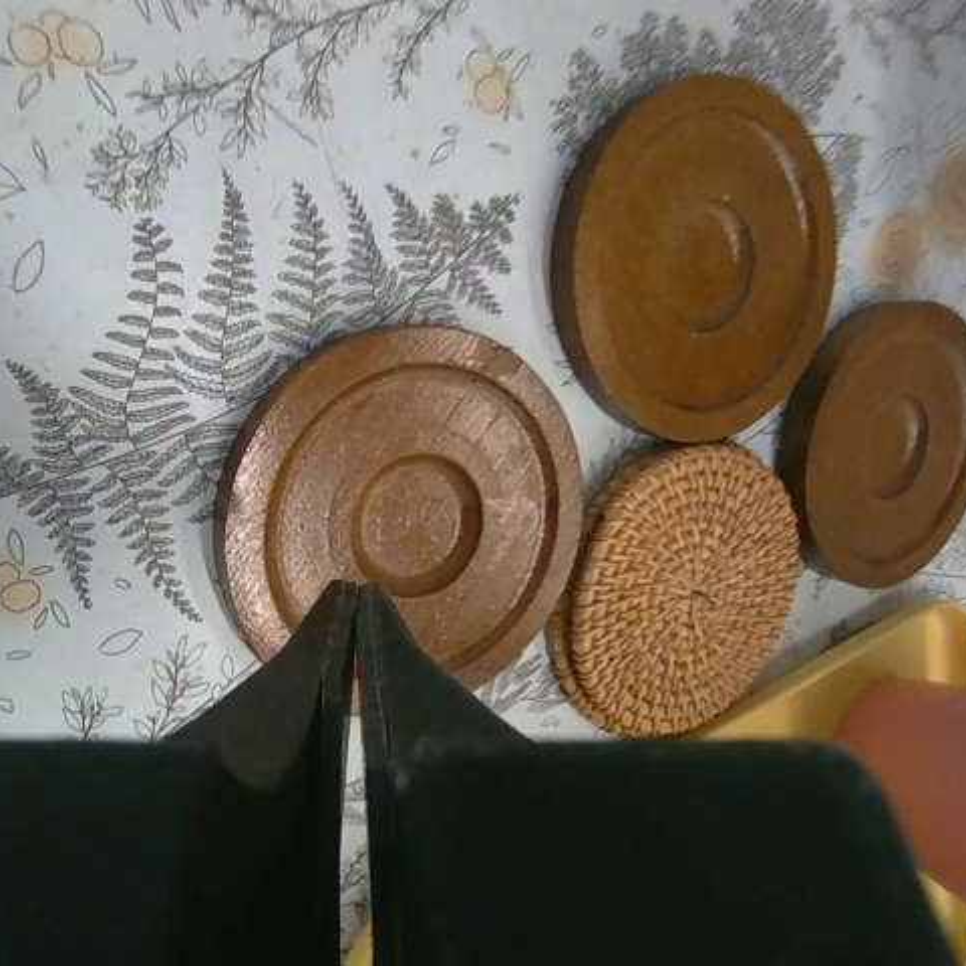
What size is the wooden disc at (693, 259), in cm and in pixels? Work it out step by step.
Physical span ≈ 10.7 cm
Edge pixels: (693, 77), (693, 441)
Span in pixels = 441 − 77 = 364 px
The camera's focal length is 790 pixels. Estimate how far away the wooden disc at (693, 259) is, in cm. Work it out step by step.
Depth = focal length × physical span / span in pixels = 790 × 10.7 / 364 = 23.2 cm
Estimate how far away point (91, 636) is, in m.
0.19
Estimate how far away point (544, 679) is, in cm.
25.5
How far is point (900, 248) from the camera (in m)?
0.29
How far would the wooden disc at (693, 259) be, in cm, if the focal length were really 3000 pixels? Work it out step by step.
Depth = focal length × physical span / span in pixels = 3000 × 10.7 / 364 = 88.2 cm
